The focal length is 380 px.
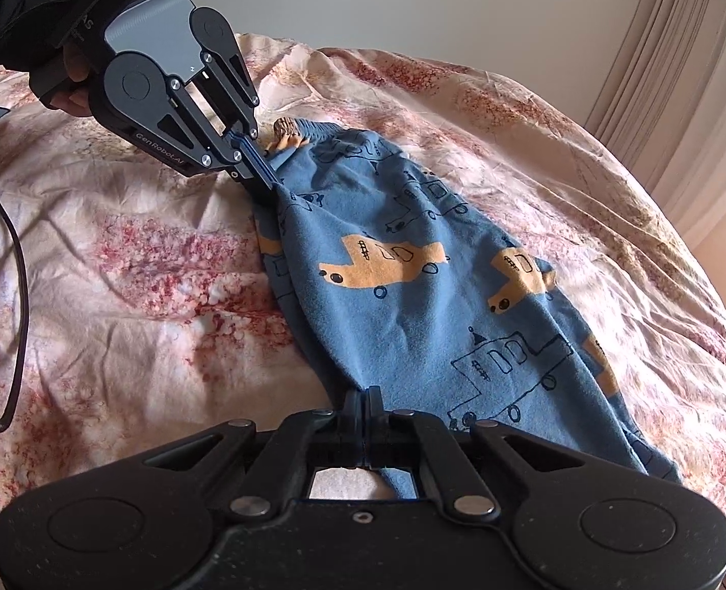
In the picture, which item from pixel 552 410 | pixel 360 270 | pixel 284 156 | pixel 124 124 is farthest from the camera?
pixel 284 156

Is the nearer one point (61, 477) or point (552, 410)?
point (61, 477)

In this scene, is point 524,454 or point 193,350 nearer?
point 524,454

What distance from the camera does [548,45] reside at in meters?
1.530

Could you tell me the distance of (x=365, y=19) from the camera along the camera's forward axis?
56.70 inches

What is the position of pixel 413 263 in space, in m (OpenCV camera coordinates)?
(0.032, -0.020, 0.246)

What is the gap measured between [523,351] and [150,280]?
0.733 ft

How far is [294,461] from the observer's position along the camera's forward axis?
0.070m

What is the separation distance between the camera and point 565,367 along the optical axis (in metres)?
0.205

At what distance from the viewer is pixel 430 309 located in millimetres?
220

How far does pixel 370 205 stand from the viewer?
28.7cm

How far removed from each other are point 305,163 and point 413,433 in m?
0.262

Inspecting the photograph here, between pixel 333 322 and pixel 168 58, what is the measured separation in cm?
18.1

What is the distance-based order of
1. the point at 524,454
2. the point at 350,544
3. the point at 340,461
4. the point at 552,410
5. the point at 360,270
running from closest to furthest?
the point at 350,544, the point at 524,454, the point at 340,461, the point at 552,410, the point at 360,270

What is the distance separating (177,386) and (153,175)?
7.15 inches

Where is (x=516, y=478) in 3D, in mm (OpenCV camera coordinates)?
(28, 34, 61)

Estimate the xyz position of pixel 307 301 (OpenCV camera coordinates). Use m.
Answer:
(-0.029, 0.003, 0.196)

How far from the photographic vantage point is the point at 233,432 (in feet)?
0.263

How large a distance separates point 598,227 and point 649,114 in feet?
5.519

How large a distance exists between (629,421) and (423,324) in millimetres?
155

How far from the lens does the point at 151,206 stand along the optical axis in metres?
0.236

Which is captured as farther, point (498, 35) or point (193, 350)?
point (498, 35)

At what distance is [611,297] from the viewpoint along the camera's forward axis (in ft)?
1.057
